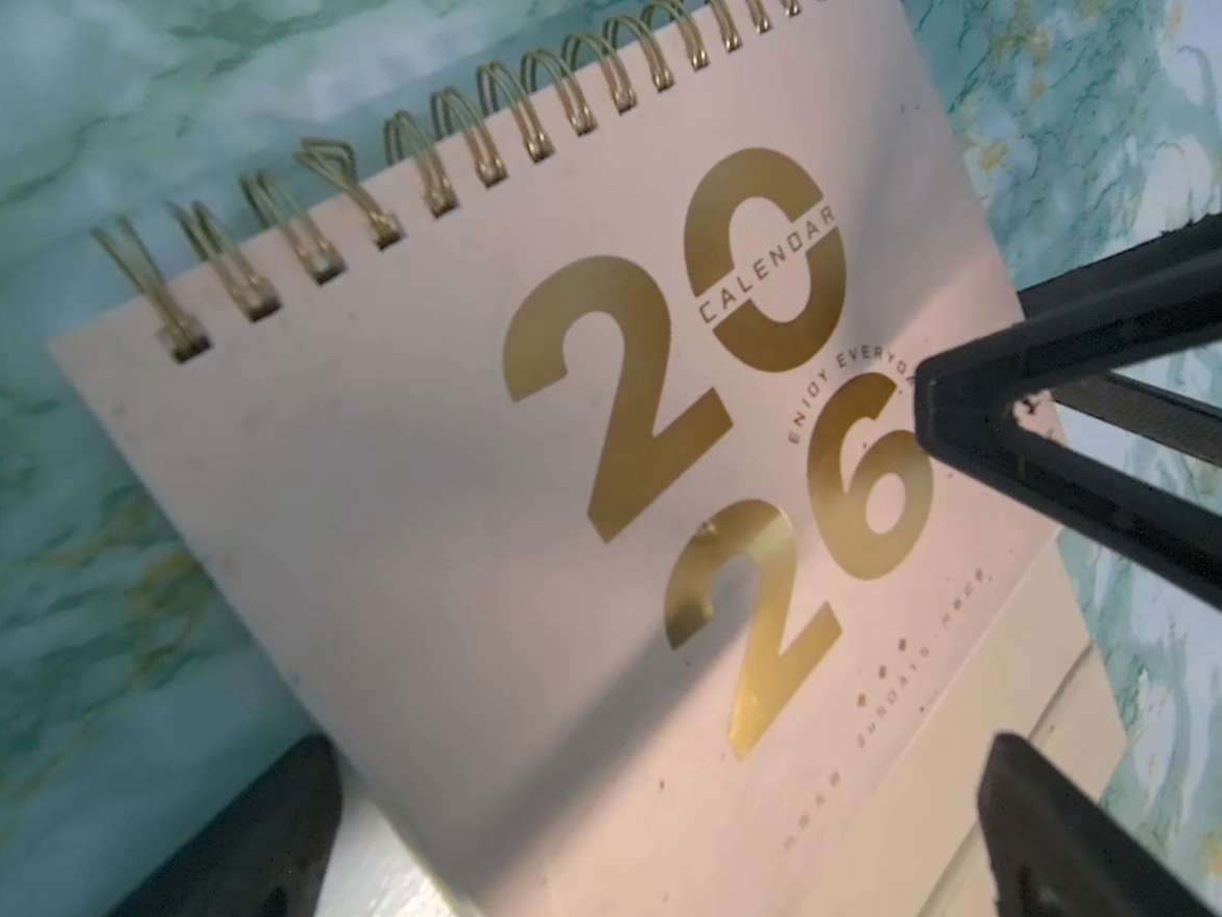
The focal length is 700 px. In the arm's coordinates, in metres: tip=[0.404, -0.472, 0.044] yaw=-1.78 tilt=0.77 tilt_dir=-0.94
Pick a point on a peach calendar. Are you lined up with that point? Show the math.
Peach calendar: pixel (477, 491)
Going straight down, the gripper lands at: (599, 738)
Offset right in the picture ≈ -0.019 m
Offset up in the picture ≈ 0.035 m
Picture right, in the arm's axes = (cos(yaw), sin(yaw)) = (cos(-1.78), sin(-1.78)) = (-0.208, -0.978)
Picture up, in the arm's axes = (-sin(yaw), cos(yaw)) = (0.978, -0.208)
Move = offset right × picture right + offset up × picture up = -0.019 × (-0.208, -0.978) + 0.035 × (0.978, -0.208) = (0.038, 0.011) m
Target = tip + move = (0.404, -0.472) + (0.038, 0.011) = (0.442, -0.461) m
Length of the move = √(0.038² + 0.011²) = 0.040 m
Lined up (within 0.02 m)? 0.040 ≥ 0.02, so no
